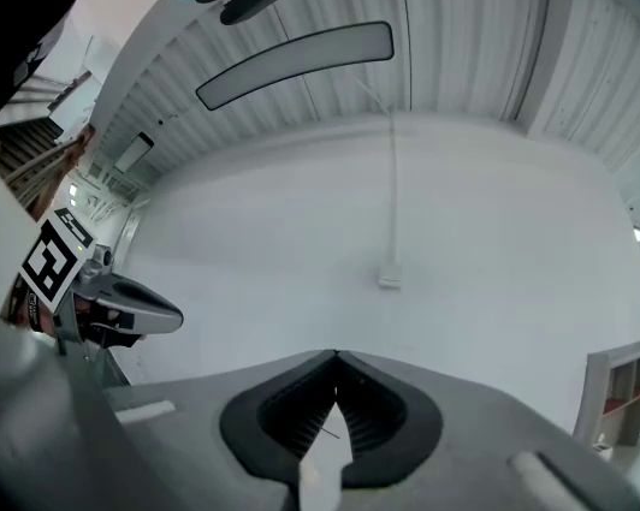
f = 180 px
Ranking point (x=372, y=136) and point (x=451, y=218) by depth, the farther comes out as point (x=372, y=136).
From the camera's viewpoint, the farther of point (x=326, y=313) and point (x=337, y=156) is point (x=337, y=156).
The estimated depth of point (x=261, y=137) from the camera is 145.7 cm.
